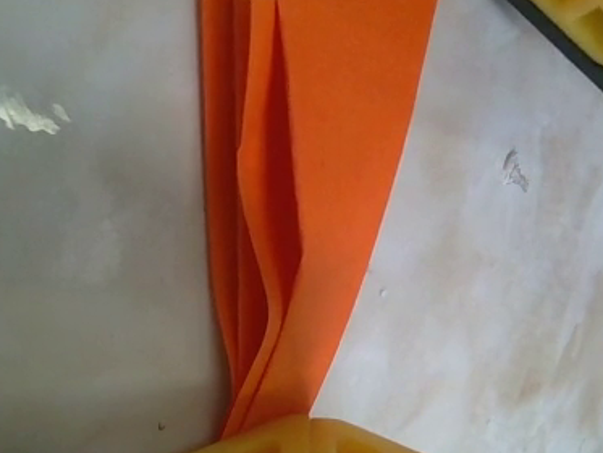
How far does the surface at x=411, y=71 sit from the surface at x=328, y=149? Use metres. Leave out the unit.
0.020
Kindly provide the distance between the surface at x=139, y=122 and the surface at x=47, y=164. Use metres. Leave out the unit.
0.011
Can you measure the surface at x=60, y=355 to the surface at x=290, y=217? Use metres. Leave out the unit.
0.031
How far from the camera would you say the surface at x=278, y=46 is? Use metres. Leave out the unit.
0.073
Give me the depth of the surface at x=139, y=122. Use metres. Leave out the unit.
0.067
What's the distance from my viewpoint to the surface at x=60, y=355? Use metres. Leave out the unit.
0.066
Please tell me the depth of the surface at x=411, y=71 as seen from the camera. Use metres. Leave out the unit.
0.091
